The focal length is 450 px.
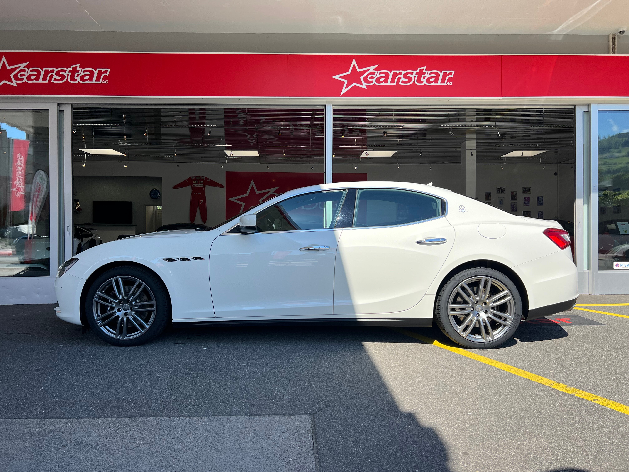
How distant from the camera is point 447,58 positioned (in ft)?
22.1

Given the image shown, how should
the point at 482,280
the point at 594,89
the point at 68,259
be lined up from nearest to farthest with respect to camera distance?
the point at 482,280 → the point at 68,259 → the point at 594,89

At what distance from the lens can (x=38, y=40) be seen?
23.9 ft

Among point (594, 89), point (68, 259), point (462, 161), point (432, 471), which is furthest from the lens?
point (462, 161)

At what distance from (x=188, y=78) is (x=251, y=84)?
3.07ft

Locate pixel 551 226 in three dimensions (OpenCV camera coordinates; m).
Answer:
(2.18, -0.09, 4.11)

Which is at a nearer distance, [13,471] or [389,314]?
[13,471]

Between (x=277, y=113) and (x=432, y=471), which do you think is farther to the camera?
(x=277, y=113)

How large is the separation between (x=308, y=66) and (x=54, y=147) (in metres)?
4.01

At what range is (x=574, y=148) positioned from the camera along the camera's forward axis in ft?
25.1

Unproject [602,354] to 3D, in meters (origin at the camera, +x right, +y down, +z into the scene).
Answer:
(2.51, 1.03, 3.90)

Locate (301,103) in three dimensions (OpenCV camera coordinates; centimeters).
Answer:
(-20, -208, 702)

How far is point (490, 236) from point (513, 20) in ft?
15.5

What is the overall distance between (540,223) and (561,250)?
306mm

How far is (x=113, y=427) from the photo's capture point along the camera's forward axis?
8.28 ft

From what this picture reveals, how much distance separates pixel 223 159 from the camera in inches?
686

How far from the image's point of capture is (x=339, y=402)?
2.84 m

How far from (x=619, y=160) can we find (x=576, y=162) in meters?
0.79

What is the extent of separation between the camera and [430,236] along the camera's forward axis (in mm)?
4012

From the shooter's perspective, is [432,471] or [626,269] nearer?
[432,471]

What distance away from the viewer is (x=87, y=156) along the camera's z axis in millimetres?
17219

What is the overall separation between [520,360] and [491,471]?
1904 millimetres

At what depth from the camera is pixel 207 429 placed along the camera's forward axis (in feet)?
8.18
